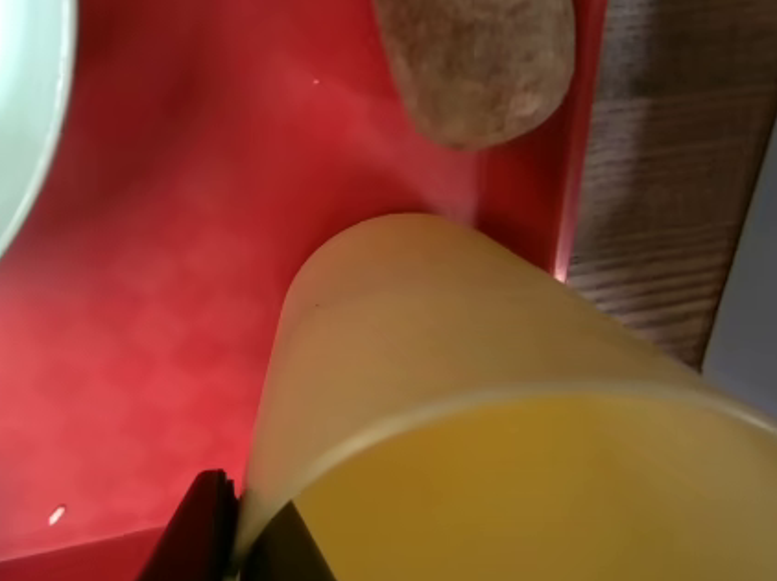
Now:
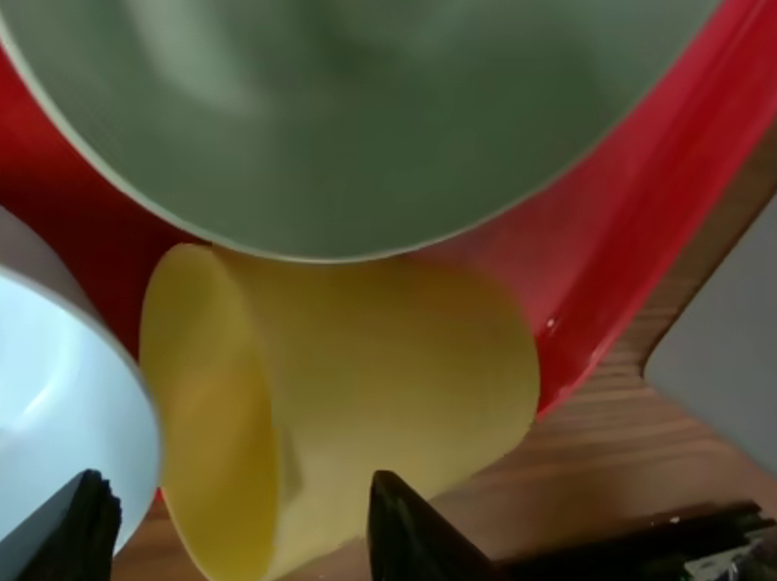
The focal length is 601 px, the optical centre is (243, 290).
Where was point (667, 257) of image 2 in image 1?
[555, 244]
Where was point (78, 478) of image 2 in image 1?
on the gripper
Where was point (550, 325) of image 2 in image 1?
hidden
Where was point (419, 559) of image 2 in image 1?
on the gripper
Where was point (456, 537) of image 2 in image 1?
on the gripper
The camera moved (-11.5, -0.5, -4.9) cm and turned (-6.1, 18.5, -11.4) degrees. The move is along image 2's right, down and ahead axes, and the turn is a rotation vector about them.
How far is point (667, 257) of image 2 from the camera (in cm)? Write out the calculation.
Same point in image 1: (555, 244)
Lens distortion: small
Corrected for the turn = (555, 244) rotated by (6.1, -18.5, 11.4) degrees = (349, 226)
Parallax in x = 349 − 667 = -318 px
Pixels from centre = 349 − 243 = 106 px
Depth = (focal length × move right − pixels from centre × move ahead) / parallax = (601 × (-11.5) − 106 × (-4.9)) / (-318) = (-6911.5 − (-519.4)) / (-318) = -6392.1 / (-318) = 20.1 cm
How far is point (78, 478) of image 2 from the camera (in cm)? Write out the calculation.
Same point in image 1: it moves with the camera, so can't triangulate
Estimated depth ≈ 8.7 cm
